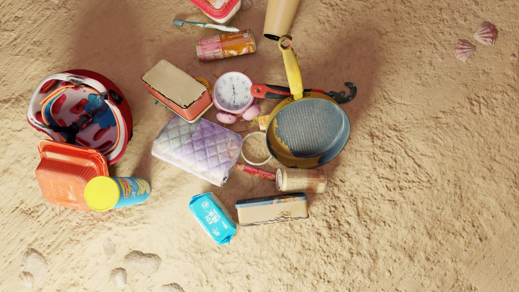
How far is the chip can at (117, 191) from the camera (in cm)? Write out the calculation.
Edge pixels: (83, 193), (150, 193)
Actual size across the view ≈ 15.1 cm
Apparent size = 150 - 83 = 67 px
Focal length ≈ 370 px
Distance from the camera = focal length · actual size / apparent size = 370 · 15.1 / 67 = 83.4 cm
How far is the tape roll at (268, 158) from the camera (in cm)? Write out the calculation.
Edge pixels: (256, 131), (256, 165)
Actual size across the view ≈ 8.7 cm
Apparent size = 165 - 131 = 34 px
Distance from the camera = focal length · actual size / apparent size = 370 · 8.7 / 34 = 94.7 cm
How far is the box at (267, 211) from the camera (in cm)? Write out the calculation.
Edge pixels: (237, 214), (307, 204)
Actual size across the view ≈ 17.0 cm
Apparent size = √((307 - 237)² + (214 - 204)²) = 71 px
Distance from the camera = focal length · actual size / apparent size = 370 · 17.0 / 71 = 88.6 cm
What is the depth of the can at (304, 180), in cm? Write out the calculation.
Edge pixels: (275, 179), (327, 181)
Actual size across the view ≈ 12.4 cm
Apparent size = √((327 - 275)² + (181 - 179)²) = 52 px
Distance from the camera = focal length · actual size / apparent size = 370 · 12.4 / 52 = 88.2 cm
